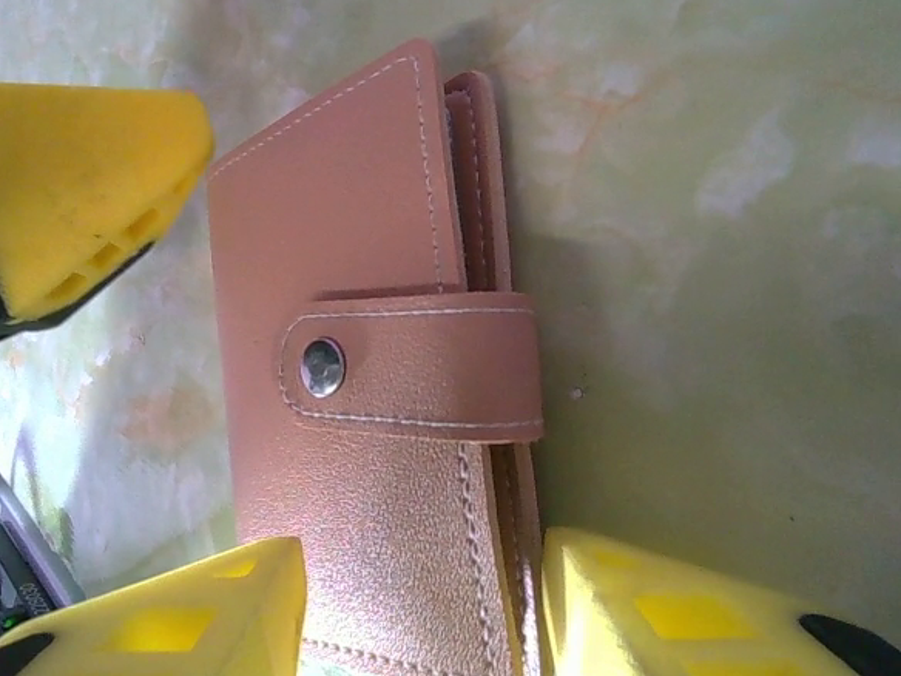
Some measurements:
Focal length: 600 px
Distance between end-effector fingertips and the brown card holder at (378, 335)?
about 3.6 cm
